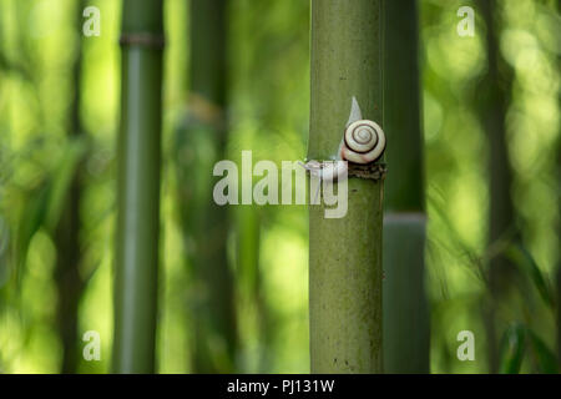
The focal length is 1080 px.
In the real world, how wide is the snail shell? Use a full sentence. The span of the snail shell from edge to edge is 19 mm.
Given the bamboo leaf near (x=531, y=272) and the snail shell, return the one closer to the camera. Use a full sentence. When the bamboo leaf near (x=531, y=272) and the snail shell are compared by distance to the camera, the closer is the snail shell.
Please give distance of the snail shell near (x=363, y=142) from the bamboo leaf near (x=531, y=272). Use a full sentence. The bamboo leaf near (x=531, y=272) lies at a distance from the snail shell near (x=363, y=142) of about 212 mm.
